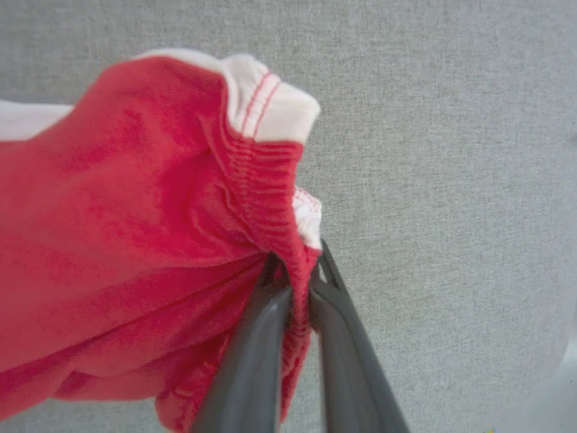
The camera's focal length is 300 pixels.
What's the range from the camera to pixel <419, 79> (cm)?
around 14.6 centimeters
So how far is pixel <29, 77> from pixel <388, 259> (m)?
around 0.171 meters
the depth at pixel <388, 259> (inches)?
around 5.9 inches
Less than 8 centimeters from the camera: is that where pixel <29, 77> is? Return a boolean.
false
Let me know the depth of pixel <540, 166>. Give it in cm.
around 17.0 centimeters
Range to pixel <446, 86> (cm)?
around 15.0 centimeters
